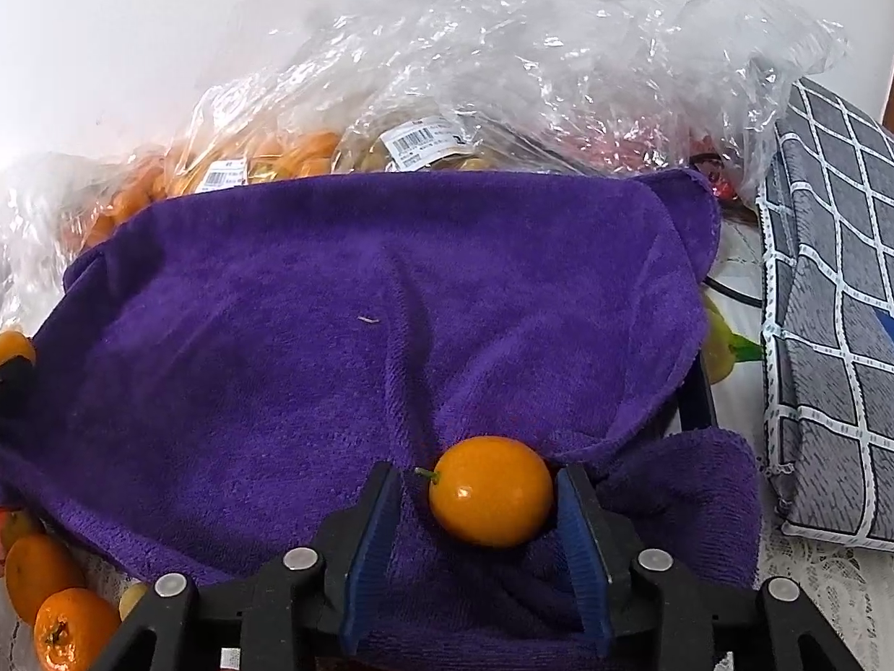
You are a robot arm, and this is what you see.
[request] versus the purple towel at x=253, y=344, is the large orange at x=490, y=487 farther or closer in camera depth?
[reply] Closer.
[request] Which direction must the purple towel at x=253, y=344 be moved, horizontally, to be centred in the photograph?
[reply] Right.
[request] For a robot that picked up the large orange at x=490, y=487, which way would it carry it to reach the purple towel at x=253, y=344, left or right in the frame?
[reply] Left.
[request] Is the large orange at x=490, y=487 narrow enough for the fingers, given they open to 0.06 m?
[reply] Yes.
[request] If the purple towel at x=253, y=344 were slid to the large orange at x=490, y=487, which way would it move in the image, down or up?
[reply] Down.
